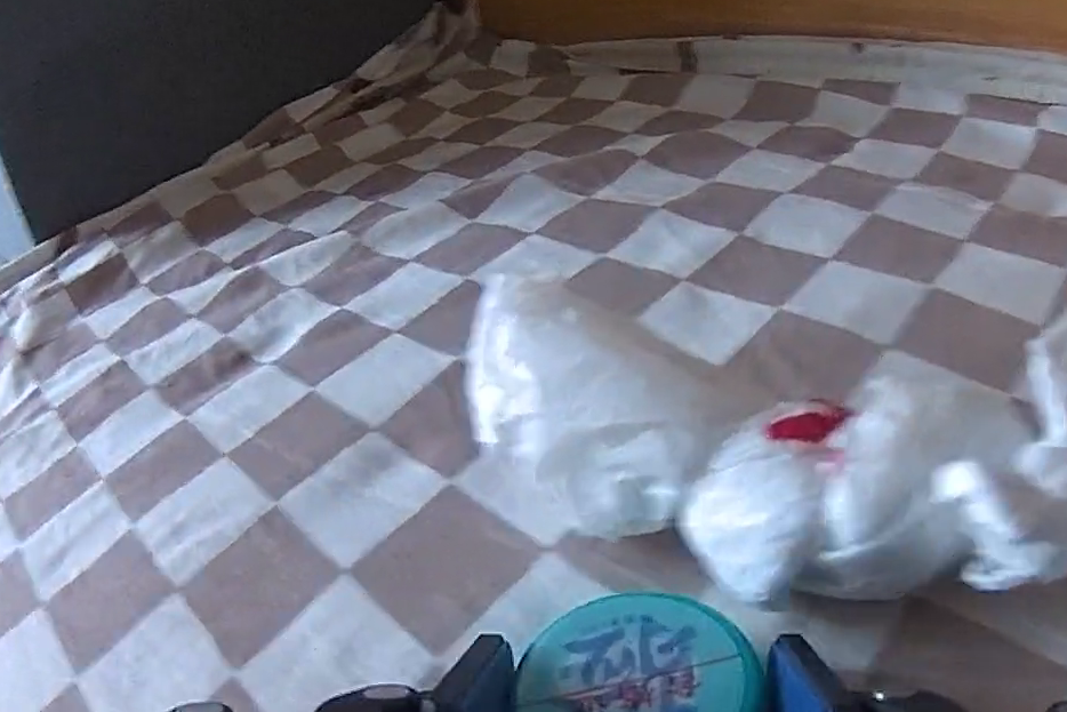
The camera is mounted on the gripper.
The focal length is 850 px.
Operator: Does dragging the checkered cloth located at (183,468) leftward take it away from the middle of the image?
Robot: yes
Operator: Should a rope on the checkered cloth located at (183,468) be pulled rightwards to centre it in the frame?
Robot: yes
